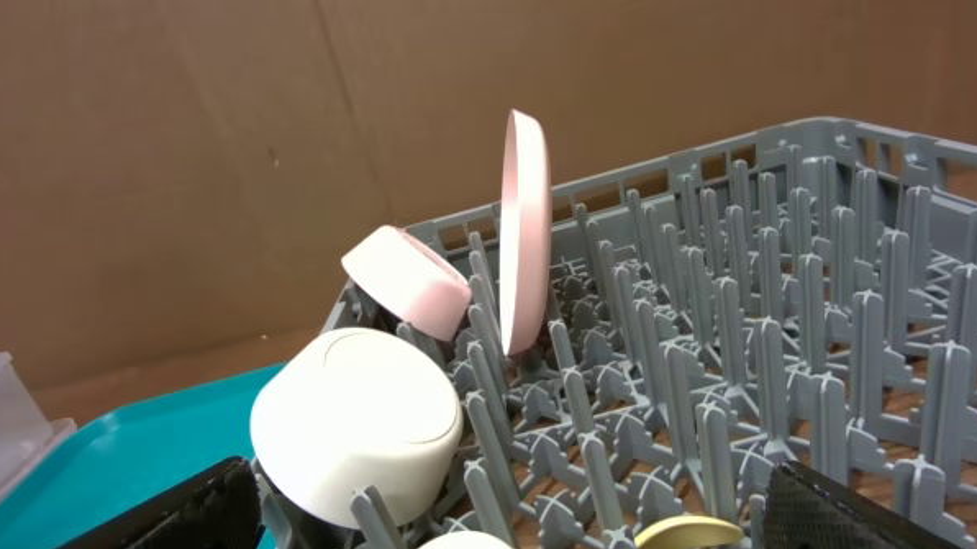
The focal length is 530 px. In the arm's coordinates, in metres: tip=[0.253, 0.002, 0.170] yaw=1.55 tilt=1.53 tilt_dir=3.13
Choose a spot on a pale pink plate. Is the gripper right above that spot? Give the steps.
Pale pink plate: at (527, 174)
Spot straight below the gripper: below the image
Gap right in the image ≈ 0.007 m
Gap up in the image ≈ 0.263 m
Image right, in the arm's axes = (cos(yaw), sin(yaw)) = (cos(1.55), sin(1.55)) = (0.021, 1.000)
Image up, in the arm's axes = (-sin(yaw), cos(yaw)) = (-1.000, 0.021)
Move = gap right × image right + gap up × image up = 0.007 × (0.021, 1.000) + 0.263 × (-1.000, 0.021) = (-0.263, 0.013) m
Target = tip + move = (0.253, 0.002) + (-0.263, 0.013) = (-0.010, 0.015) m
Length of the move = √((-0.263)² + 0.013²) = 0.263 m
Lined up (within 0.02 m)? 0.263 ≥ 0.02, so no
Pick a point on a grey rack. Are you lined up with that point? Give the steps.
Grey rack: at (741, 248)
Spot straight below the gripper: below the image
Gap right in the image ≈ 0.165 m
Gap up in the image ≈ 0.354 m
Image right, in the arm's axes = (cos(yaw), sin(yaw)) = (cos(1.55), sin(1.55)) = (0.021, 1.000)
Image up, in the arm's axes = (-sin(yaw), cos(yaw)) = (-1.000, 0.021)
Move = gap right × image right + gap up × image up = 0.165 × (0.021, 1.000) + 0.354 × (-1.000, 0.021) = (-0.351, 0.172) m
Target = tip + move = (0.253, 0.002) + (-0.351, 0.172) = (-0.098, 0.174) m
Length of the move = √((-0.351)² + 0.172²) = 0.391 m
Lined up (within 0.02 m)? 0.391 ≥ 0.02, so no
